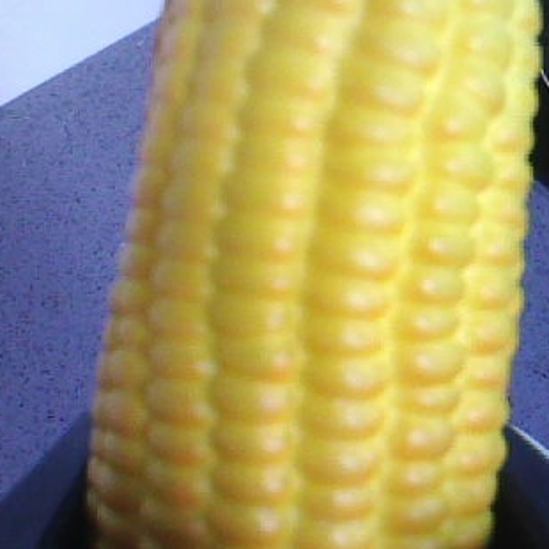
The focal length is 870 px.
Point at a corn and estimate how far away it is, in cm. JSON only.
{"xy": [296, 448], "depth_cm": 8.1}
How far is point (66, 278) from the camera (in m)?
0.53
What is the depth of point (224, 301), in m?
0.08
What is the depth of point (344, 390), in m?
0.08
